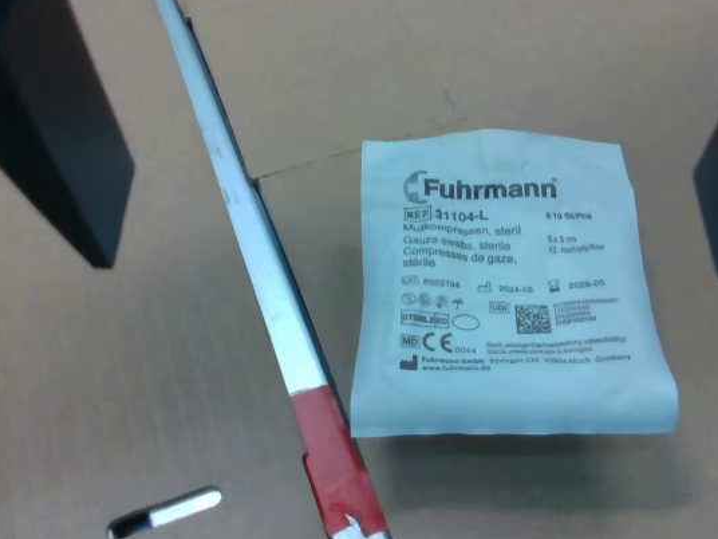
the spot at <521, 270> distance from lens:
20.5 centimetres
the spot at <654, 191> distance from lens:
25.6 centimetres
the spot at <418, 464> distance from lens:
21.2 centimetres
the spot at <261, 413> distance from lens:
22.2 centimetres
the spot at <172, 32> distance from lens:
30.3 centimetres
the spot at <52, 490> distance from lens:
21.3 centimetres
